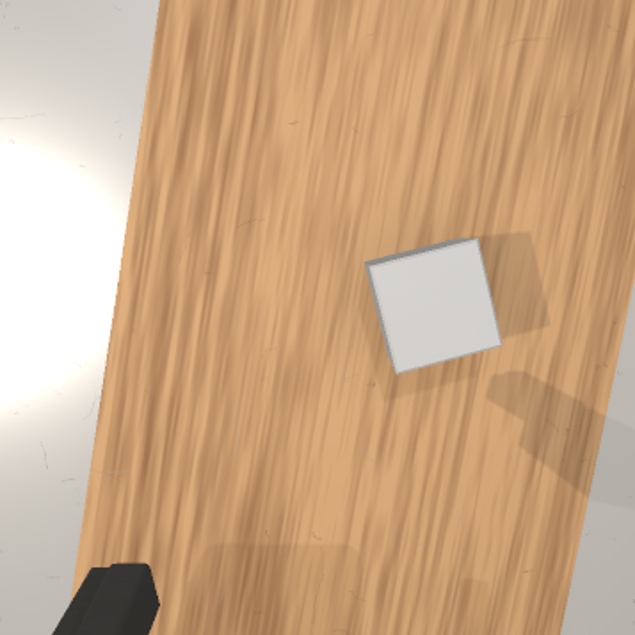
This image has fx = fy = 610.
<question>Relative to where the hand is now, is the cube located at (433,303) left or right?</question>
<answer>right</answer>
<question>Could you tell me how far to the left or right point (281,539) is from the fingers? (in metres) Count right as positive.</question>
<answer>-0.052</answer>
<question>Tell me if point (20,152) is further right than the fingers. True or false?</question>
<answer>False.</answer>
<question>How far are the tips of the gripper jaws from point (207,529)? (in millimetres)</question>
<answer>176</answer>
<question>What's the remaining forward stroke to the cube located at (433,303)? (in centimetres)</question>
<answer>11.9</answer>
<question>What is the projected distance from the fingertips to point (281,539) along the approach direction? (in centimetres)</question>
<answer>11.2</answer>
